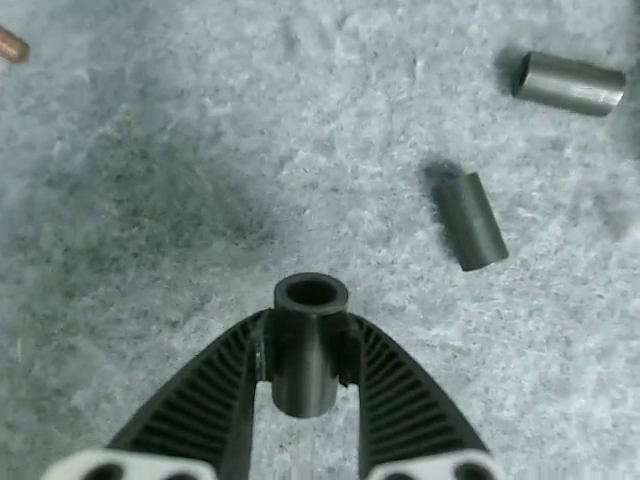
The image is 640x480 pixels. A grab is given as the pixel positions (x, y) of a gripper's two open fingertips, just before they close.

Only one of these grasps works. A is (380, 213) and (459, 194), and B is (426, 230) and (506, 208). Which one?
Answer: B

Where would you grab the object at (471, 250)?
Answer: [[418, 240], [516, 205]]

